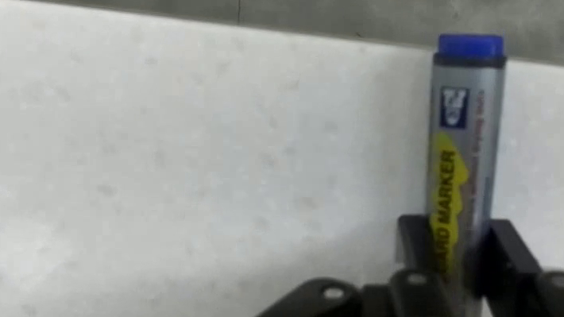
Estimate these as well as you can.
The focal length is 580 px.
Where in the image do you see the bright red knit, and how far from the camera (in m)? I can't spot any bright red knit.
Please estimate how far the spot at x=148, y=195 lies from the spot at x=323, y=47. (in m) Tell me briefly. Close to 0.066 m.
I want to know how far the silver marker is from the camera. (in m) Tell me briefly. Around 0.145 m.
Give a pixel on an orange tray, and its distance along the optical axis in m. I don't see any orange tray in this image.
